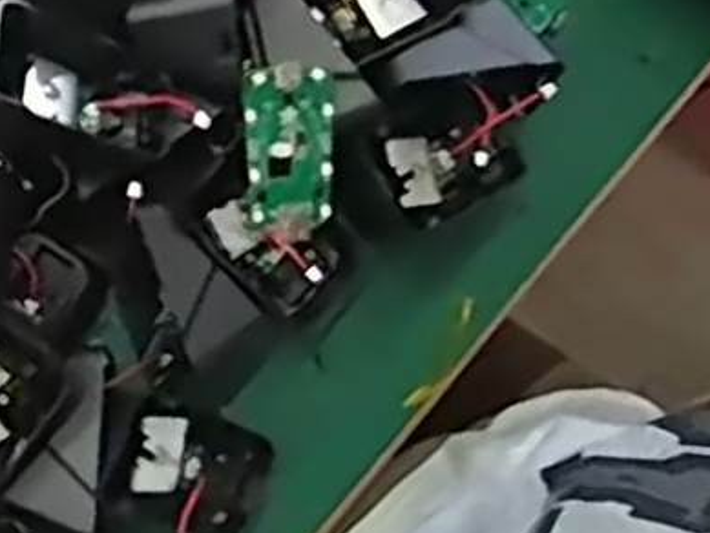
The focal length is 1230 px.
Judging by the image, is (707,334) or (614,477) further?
(707,334)

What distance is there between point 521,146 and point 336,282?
90 millimetres

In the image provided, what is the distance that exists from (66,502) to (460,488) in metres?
0.164

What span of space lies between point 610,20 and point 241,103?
0.589 feet

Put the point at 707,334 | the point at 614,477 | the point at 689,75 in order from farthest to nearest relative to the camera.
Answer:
the point at 707,334
the point at 689,75
the point at 614,477

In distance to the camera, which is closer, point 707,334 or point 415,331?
point 415,331

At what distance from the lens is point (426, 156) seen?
49.1 centimetres

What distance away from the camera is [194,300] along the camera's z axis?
43.2cm

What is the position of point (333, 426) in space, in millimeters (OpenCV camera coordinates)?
(-10, 61, 478)

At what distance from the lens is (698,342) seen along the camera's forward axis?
1351 millimetres

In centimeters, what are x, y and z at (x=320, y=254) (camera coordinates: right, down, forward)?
(-1.4, -0.5, 47.3)

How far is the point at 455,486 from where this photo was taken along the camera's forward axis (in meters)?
0.508

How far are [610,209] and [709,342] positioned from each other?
0.169 m

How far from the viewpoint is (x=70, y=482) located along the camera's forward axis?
0.406 m

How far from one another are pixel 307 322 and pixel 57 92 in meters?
0.132

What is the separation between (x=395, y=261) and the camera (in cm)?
48.6

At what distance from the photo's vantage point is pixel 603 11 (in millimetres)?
541

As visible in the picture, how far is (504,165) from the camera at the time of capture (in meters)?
0.496

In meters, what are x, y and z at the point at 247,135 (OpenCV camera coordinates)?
(-0.039, -0.047, 0.445)

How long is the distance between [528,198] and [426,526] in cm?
13.2

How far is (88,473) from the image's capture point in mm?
406

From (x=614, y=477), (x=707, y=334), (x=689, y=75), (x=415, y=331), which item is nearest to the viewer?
(x=614, y=477)
